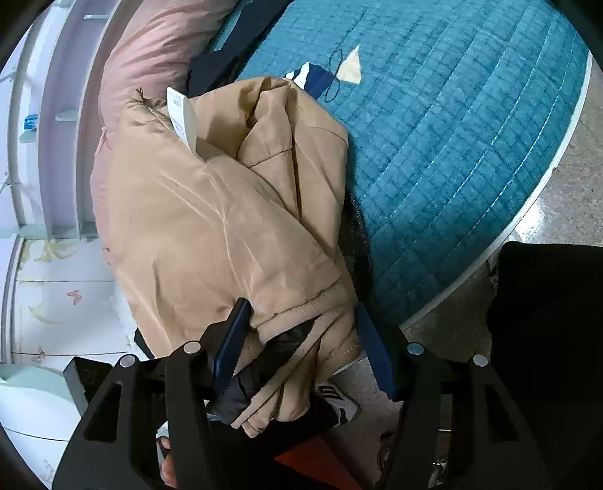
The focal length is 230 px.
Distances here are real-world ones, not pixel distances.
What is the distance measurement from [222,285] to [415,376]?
10.4cm

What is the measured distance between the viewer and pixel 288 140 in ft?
0.418

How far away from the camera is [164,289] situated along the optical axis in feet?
0.444

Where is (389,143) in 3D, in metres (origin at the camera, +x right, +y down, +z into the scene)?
(0.052, -0.060, 0.119)

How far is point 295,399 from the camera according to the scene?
0.107 metres

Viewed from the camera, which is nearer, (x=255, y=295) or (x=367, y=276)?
(x=255, y=295)

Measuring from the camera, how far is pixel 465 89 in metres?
0.080

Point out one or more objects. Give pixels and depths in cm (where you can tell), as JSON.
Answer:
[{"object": "teal quilted bedspread", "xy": [452, 151], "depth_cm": 9.4}, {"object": "floor", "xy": [565, 196]}, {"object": "white label", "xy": [181, 113]}, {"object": "pink garment", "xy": [151, 57]}]

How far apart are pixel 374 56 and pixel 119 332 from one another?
125.3 cm

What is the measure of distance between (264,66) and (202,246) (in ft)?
0.719

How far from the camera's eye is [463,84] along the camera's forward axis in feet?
0.262

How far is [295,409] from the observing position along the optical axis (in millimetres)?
107

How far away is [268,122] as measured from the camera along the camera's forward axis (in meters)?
0.124

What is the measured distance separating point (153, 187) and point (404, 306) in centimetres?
18.3

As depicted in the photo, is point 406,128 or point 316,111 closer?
point 406,128

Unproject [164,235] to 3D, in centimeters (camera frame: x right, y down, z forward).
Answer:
(-9.2, -0.7, 13.6)

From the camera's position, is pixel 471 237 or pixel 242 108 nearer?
pixel 471 237

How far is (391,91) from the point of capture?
0.368 ft
